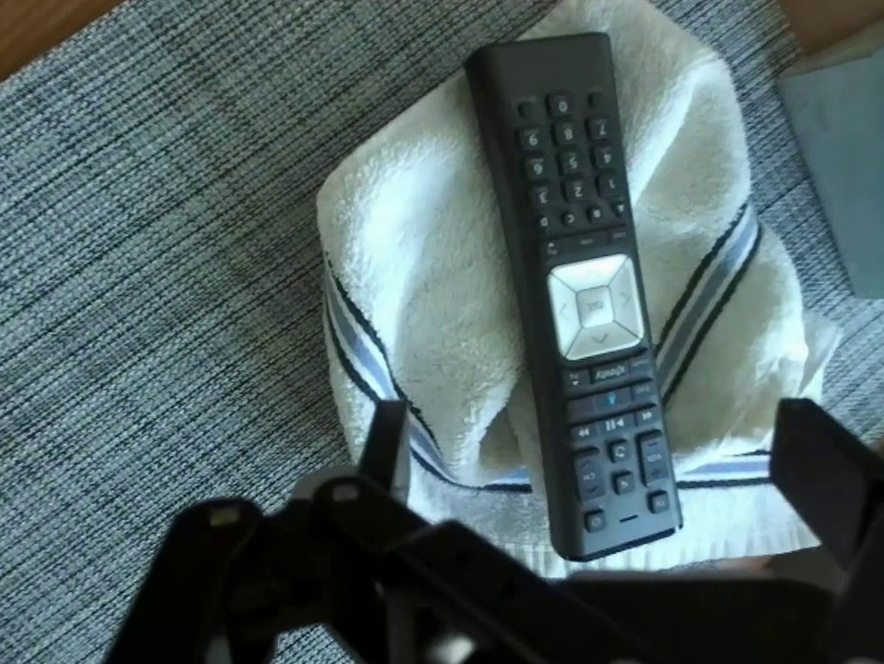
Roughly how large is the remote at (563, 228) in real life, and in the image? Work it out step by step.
Physical size ~ 18.7 cm
Opposite edges: (535, 40), (612, 552)
Size in pixels = sqrt((612 - 535)**2 + (552 - 40)**2) = 518 px
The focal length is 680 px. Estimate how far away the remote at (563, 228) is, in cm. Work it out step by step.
Distance = focal length * physical size / size in pixels = 680 * 18.7 / 518 = 24.5 cm
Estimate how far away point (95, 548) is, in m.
0.27
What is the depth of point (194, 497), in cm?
27.4
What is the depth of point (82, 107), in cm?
24.6
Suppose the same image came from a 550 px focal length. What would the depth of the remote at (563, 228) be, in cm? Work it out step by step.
Distance = focal length * physical size / size in pixels = 550 * 18.7 / 518 = 19.9 cm
